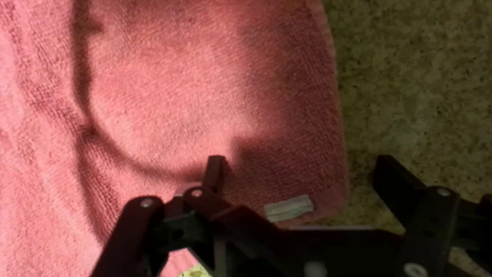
Input: What distance is the pink cloth at <151, 84> from the camera at?
Output: 15.0 cm
Input: Report the longest visible dimension of the small white tag at <286, 210>.
Output: 2.6 cm
Input: Give me the width of the small white tag at <286, 210>, please.
Output: 1.1 cm
Input: What's the spatial distance between the pink cloth at <151, 84> and the small white tag at <286, 210>?
Output: 9.9 cm
